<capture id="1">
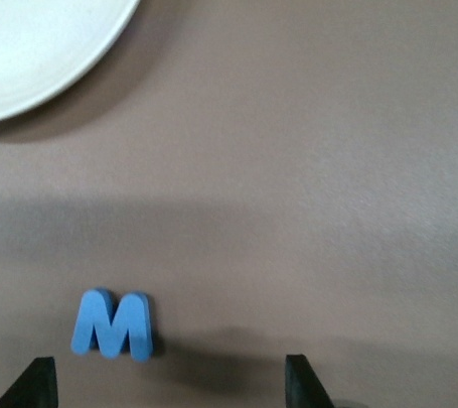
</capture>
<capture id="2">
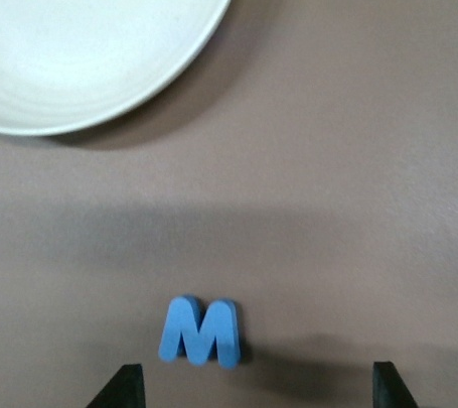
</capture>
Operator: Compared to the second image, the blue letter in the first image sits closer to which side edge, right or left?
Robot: left
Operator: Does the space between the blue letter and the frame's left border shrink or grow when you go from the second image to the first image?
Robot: shrink
